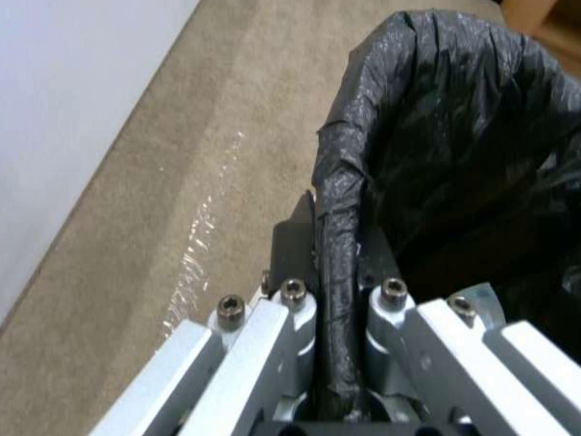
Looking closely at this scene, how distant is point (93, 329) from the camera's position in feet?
1.47

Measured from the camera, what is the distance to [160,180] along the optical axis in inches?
22.85

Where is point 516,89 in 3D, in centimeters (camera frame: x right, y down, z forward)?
(11.7, -5.0, 15.8)

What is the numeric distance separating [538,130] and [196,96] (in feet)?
2.13

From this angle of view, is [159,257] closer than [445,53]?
No

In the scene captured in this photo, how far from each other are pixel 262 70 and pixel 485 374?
799 mm

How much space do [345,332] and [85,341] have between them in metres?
0.47

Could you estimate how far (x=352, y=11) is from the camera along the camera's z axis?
1.04 meters

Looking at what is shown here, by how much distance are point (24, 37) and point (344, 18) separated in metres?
0.87

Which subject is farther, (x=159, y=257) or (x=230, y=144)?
(x=230, y=144)

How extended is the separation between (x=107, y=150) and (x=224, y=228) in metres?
0.23

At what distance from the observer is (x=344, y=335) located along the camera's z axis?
0.292ft

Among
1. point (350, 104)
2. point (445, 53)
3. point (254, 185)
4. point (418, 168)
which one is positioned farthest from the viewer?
point (254, 185)

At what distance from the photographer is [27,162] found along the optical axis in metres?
0.39

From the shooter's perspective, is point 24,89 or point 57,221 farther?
point 57,221

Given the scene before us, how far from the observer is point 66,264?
0.48 m

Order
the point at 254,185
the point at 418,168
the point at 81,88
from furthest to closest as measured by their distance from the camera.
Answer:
1. the point at 254,185
2. the point at 81,88
3. the point at 418,168

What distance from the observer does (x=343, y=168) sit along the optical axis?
0.348 feet

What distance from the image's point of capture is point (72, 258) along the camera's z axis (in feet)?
1.58

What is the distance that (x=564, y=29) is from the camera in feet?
3.96

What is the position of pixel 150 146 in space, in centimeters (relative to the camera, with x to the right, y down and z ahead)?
(-27.0, -10.4, 60.8)

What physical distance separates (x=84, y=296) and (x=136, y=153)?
0.22 metres

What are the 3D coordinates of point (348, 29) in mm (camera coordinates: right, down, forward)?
(184, -447, 978)
